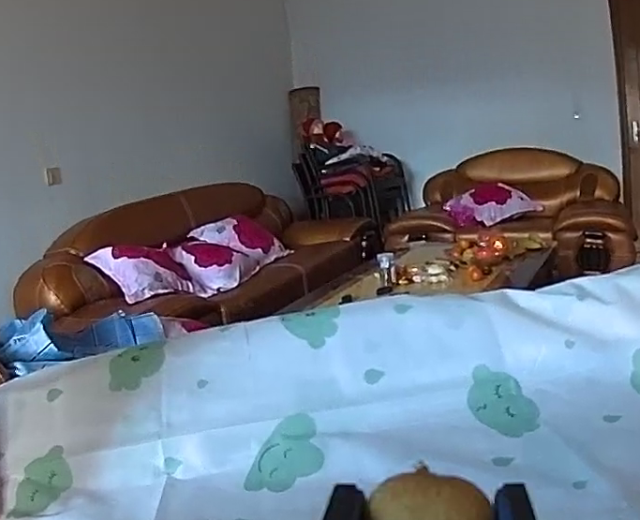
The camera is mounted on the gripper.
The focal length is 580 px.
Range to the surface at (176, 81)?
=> approx. 11.8 feet
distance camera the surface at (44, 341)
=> approx. 4.1 feet
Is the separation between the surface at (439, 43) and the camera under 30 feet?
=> yes
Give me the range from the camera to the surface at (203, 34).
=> approx. 12.5 feet
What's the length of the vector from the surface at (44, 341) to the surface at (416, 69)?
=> approx. 12.4 feet
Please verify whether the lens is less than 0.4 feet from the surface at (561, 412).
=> no
